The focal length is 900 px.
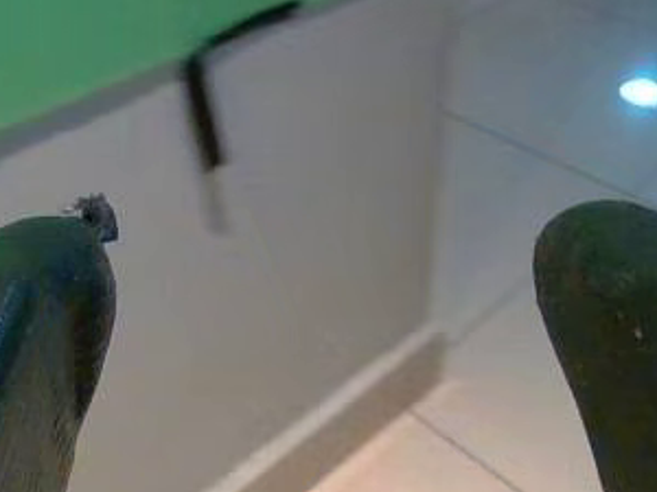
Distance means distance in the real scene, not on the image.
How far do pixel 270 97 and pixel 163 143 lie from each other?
101 millimetres

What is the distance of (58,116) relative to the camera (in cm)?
51.9

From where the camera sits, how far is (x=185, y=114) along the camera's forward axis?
595 mm

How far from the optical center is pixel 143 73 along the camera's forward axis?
0.55 metres

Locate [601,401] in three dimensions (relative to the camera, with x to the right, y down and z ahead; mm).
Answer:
(26, 15, 89)

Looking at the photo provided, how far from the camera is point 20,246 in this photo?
0.281 feet

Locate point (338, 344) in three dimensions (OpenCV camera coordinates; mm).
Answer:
(8, 95, 894)

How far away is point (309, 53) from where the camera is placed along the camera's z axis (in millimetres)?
664

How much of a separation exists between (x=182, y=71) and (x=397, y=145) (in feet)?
0.96

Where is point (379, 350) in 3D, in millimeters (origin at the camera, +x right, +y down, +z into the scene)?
(52, 109, 962)

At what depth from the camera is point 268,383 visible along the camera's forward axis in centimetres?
83.9

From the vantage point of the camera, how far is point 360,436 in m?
0.99

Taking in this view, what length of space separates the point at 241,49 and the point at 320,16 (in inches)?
3.11

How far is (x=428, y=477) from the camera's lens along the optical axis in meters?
1.01

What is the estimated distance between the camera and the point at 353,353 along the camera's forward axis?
92.3cm
